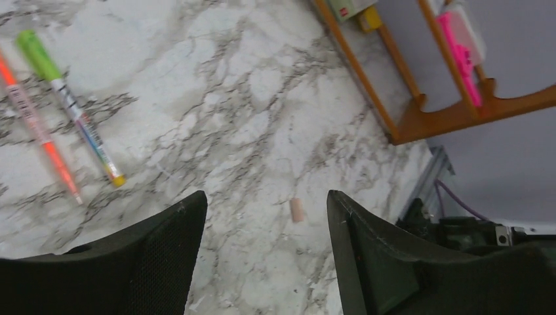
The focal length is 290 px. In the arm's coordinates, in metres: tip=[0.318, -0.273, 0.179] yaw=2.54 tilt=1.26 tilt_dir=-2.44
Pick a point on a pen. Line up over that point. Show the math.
Pen: pixel (27, 41)
Going straight down, the gripper lands at: (162, 218)
Offset right in the picture ≈ -0.123 m
Offset up in the picture ≈ 0.130 m
Picture right, in the arm's axes = (cos(yaw), sin(yaw)) = (cos(2.54), sin(2.54)) = (-0.824, 0.566)
Picture up, in the arm's axes = (-sin(yaw), cos(yaw)) = (-0.566, -0.824)
Move = offset right × picture right + offset up × picture up = -0.123 × (-0.824, 0.566) + 0.130 × (-0.566, -0.824) = (0.028, -0.177) m
Target = tip + move = (0.318, -0.273) + (0.028, -0.177) = (0.346, -0.450) m
Distance to move = √(0.028² + (-0.177)²) = 0.179 m
Lined up before the move (within 0.02 m)? 0.179 ≥ 0.02, so no
